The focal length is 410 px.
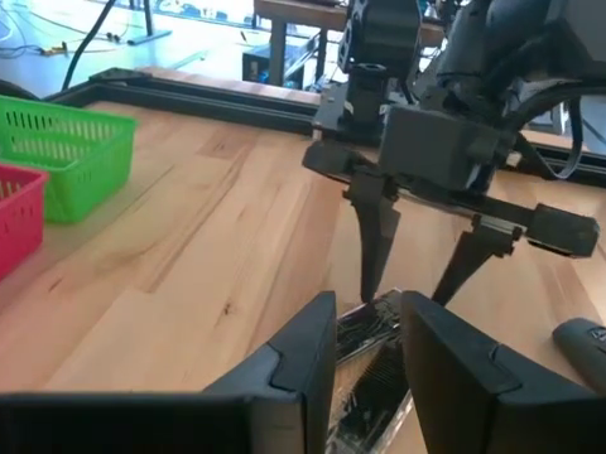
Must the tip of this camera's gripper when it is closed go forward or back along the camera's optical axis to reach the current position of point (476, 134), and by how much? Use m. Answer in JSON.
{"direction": "forward", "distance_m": 0.077}

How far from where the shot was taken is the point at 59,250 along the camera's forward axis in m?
0.321

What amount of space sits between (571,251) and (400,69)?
0.345m

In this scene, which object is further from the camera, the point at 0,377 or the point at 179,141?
the point at 179,141

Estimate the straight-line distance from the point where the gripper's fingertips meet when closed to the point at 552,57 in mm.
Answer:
155

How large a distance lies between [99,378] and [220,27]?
439.2 cm

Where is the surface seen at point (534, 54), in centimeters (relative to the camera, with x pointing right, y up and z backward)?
(11.1, 8.3, -18.7)

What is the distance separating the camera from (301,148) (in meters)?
0.515

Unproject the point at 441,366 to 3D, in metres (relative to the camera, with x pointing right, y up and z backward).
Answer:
(0.026, -0.026, -0.074)

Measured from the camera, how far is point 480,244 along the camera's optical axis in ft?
0.741

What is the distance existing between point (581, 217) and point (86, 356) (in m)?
0.286

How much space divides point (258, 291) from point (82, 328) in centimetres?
11.1

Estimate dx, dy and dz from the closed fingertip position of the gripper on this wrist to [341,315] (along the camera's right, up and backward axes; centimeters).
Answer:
(0.8, -4.2, -17.8)

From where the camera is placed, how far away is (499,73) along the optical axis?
215mm

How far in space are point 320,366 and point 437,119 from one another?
15.4 cm

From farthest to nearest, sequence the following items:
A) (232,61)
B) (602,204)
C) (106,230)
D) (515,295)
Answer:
(232,61) > (602,204) > (106,230) > (515,295)

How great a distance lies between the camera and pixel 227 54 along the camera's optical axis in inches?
137.02

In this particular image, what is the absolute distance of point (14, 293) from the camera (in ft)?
0.929

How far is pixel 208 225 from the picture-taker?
365mm

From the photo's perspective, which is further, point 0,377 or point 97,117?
point 97,117

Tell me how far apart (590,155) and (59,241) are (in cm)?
61.8

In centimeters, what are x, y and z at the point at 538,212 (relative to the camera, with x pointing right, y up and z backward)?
(12.7, 0.8, -21.1)

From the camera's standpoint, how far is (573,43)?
0.164 meters

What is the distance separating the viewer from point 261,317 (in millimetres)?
281

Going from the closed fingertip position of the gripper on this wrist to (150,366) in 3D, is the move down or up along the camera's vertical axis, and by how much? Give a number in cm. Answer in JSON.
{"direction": "down", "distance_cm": 6.1}

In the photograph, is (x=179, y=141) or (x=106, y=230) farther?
(x=179, y=141)

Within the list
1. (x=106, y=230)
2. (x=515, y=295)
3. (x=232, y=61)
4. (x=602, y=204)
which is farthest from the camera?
(x=232, y=61)
